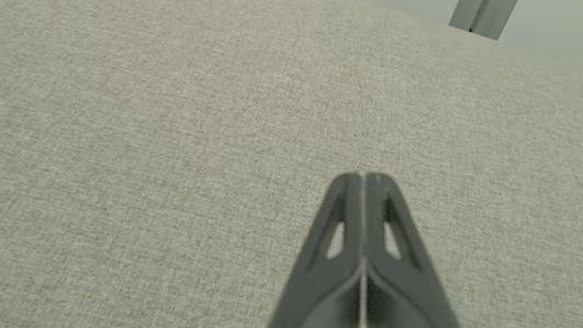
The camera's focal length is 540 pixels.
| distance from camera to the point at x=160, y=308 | 18.7 centimeters. |
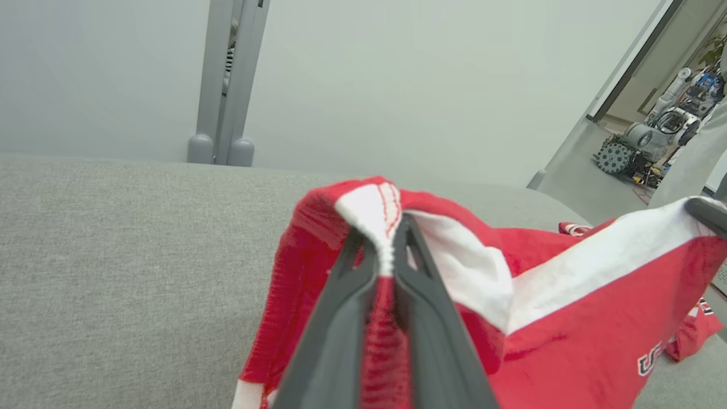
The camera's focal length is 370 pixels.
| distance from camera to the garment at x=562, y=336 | 17.9 centimeters. |
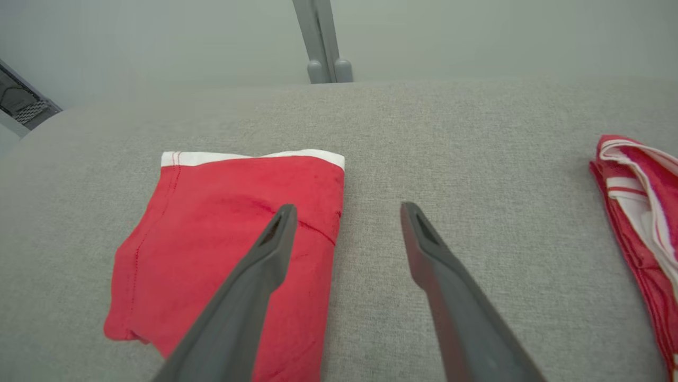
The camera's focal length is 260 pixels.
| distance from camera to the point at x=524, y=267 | 18.1 centimeters. |
